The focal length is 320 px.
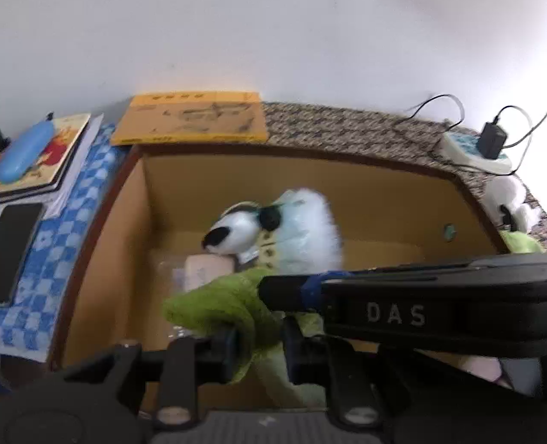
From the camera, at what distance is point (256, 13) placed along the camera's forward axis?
1.619 feet

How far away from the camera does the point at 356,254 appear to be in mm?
336

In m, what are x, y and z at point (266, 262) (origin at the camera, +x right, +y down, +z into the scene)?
(-0.005, 0.032, 0.254)

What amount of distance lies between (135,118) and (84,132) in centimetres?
10.6

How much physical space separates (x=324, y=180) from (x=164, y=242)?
170mm

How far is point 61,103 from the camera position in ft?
1.752

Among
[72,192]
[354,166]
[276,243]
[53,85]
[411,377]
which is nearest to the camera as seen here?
[411,377]

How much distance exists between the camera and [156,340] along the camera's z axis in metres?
0.237

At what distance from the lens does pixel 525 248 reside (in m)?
0.280

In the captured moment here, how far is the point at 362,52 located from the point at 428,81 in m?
0.178

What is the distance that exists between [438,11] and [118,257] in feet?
2.335

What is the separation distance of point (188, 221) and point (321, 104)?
0.445 metres

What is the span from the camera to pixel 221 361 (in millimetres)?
91

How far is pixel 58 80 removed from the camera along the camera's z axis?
499 millimetres

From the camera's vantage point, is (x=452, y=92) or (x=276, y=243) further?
(x=452, y=92)

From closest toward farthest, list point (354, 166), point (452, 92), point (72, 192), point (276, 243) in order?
point (276, 243), point (354, 166), point (72, 192), point (452, 92)

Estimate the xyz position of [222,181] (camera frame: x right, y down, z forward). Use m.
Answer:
(-0.047, -0.038, 0.289)

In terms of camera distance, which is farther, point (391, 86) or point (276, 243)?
point (391, 86)

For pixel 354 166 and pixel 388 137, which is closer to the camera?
pixel 354 166

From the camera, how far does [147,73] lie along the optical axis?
0.541 m

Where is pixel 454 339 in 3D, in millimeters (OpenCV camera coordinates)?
(44, 28, 65)

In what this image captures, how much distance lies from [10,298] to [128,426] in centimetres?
32.0

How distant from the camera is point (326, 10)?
19.60 inches
